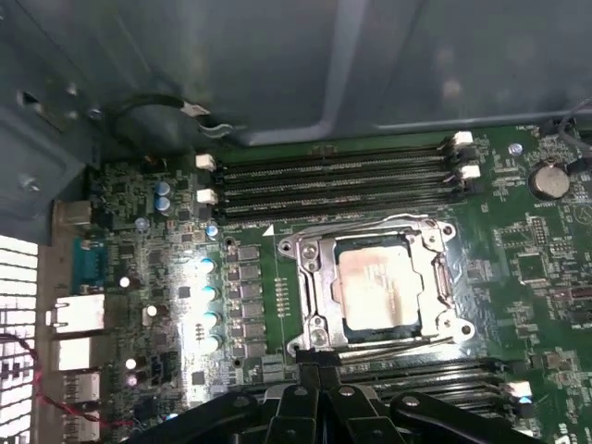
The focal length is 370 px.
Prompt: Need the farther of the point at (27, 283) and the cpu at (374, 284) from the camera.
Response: cpu at (374, 284)

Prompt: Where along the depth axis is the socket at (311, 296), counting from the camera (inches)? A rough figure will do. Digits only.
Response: 8

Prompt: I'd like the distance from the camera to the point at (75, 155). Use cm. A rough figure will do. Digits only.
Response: 16

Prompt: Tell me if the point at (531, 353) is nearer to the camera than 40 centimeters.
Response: yes

